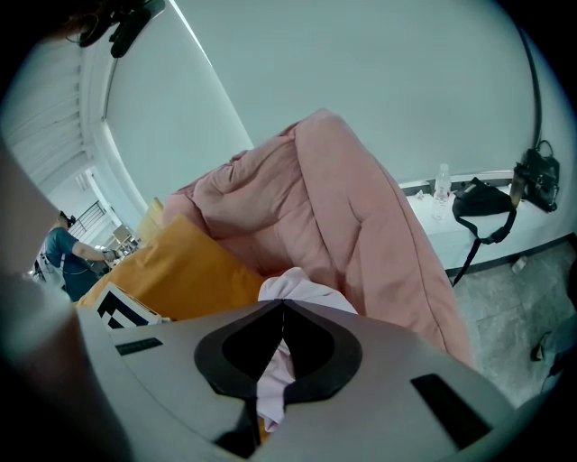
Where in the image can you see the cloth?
(272,383)

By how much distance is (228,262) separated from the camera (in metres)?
0.314

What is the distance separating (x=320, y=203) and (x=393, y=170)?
1.575 feet

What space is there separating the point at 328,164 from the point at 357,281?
246 millimetres

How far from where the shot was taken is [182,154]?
2.372 feet

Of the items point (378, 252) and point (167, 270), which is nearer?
point (378, 252)

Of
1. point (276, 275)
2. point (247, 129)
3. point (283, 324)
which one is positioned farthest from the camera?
point (247, 129)

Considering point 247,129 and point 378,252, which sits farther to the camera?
point 247,129

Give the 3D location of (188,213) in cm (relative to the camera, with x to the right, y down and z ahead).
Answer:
(-32.9, -6.2, 39.6)

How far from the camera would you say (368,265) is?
0.198 metres

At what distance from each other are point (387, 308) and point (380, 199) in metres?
0.169

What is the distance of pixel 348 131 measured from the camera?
0.240 m

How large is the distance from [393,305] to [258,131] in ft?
2.413

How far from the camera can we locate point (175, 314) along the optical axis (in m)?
0.187

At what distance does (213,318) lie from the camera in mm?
72

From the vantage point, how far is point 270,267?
0.417 metres

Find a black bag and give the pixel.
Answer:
[482, 212]

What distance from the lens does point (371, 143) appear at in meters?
0.447

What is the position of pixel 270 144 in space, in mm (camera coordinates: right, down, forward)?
(-48, -246, 343)
